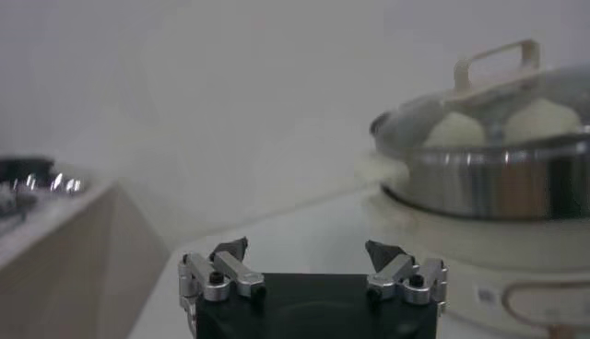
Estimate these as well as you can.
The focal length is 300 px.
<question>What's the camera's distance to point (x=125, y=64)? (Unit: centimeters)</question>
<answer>61.9 centimeters</answer>
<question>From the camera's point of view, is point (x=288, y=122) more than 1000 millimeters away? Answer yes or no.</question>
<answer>no</answer>
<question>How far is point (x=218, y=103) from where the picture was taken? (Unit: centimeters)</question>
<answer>66.1 centimeters</answer>
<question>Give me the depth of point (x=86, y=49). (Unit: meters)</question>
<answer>0.603 meters</answer>
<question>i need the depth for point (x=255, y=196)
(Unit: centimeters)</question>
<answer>74.2 centimeters</answer>
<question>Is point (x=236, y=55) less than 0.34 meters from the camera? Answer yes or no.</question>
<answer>no</answer>
